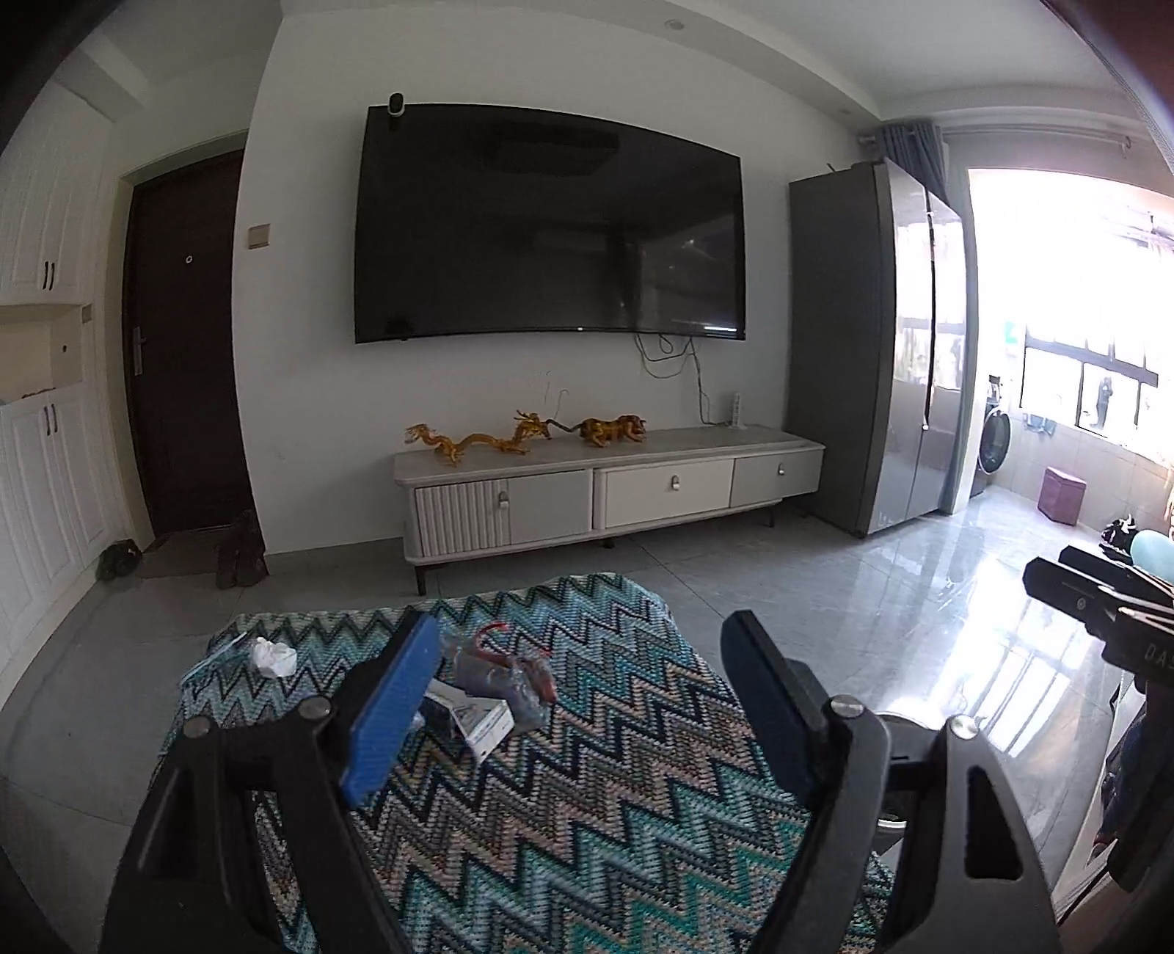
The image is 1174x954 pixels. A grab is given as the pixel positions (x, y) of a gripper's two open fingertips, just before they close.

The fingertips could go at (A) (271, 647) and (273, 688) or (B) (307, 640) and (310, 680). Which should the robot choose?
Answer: A

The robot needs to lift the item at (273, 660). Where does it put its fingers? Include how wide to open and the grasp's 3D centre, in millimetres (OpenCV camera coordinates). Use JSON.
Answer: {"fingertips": [[253, 687], [291, 643]], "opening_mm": 86, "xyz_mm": [-352, 194, 401]}

